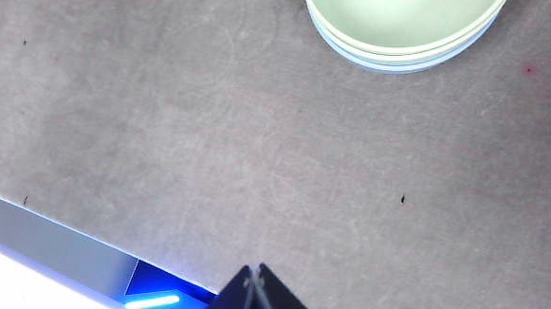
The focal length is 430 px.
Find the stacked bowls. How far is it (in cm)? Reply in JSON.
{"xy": [408, 10], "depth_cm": 34.3}
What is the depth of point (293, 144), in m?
0.361
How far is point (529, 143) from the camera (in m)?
0.320
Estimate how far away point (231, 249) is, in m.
0.367
